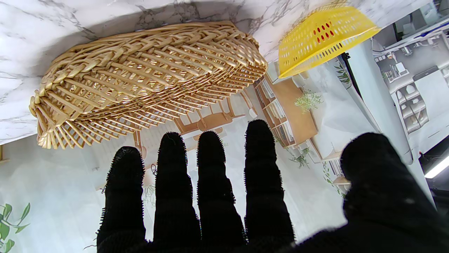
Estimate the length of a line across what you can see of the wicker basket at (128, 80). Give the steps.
Physical size ≈ 26.4 cm
Opposite edges: (30, 110), (258, 46)
Size in pixels = √((258 − 30)² + (110 − 46)²) = 237 px
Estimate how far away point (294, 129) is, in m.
1.024
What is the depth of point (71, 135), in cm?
26.4
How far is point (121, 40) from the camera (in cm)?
18.5
